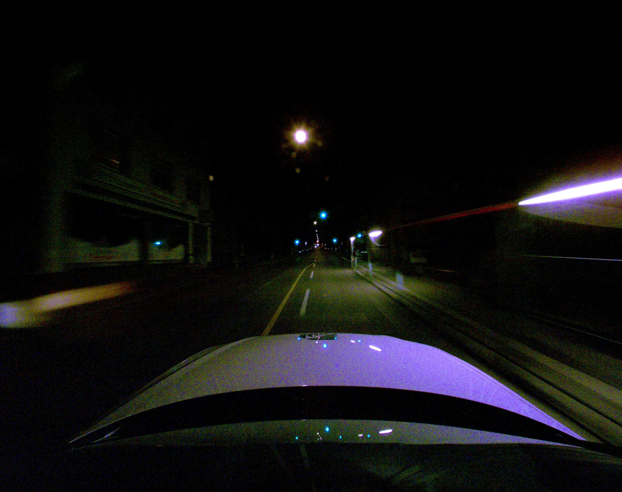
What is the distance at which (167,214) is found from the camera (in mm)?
12626

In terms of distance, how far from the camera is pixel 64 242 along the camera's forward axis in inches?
292

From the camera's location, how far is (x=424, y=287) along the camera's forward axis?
791 centimetres

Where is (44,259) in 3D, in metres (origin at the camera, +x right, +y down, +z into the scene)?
(-8.07, 0.42, 6.93)

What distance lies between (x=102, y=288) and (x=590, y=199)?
1128 inches

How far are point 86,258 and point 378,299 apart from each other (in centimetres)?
1013

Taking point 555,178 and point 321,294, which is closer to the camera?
point 321,294

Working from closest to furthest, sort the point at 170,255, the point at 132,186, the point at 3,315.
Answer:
1. the point at 3,315
2. the point at 132,186
3. the point at 170,255

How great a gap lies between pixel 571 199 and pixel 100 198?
27144 mm

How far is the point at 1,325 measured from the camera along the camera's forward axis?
5103 millimetres

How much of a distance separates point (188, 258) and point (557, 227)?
2502 centimetres

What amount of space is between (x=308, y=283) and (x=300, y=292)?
2041 millimetres

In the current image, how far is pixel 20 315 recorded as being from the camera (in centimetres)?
590

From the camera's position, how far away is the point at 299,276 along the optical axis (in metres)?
12.0

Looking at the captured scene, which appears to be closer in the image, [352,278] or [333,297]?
[333,297]

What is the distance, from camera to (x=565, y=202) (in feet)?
53.5

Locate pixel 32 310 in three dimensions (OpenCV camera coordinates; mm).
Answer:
(-7764, 1786, 6399)

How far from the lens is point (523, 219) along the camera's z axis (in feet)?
54.2

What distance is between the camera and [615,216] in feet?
53.0

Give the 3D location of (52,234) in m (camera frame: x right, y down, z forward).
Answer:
(-8.01, -0.31, 7.10)

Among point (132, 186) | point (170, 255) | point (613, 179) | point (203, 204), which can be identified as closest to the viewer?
point (613, 179)

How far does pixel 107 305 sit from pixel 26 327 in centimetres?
190

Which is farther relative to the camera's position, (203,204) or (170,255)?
(203,204)
